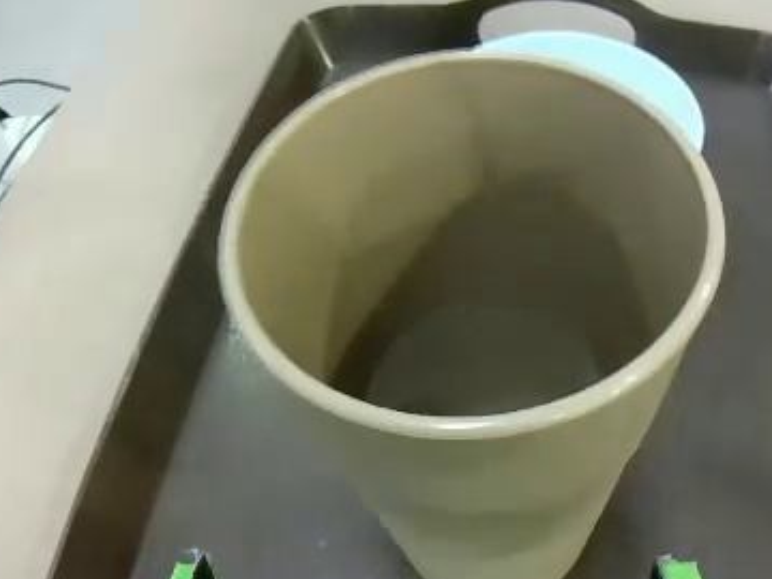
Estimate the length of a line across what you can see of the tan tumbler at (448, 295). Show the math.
Physical size ≈ 8.5 cm
Edges: (239, 183), (657, 408)
Size in pixels = √((657 − 239)² + (408 − 183)²) = 475 px
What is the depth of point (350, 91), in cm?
15.2
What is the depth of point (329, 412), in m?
0.117
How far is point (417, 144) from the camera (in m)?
0.170
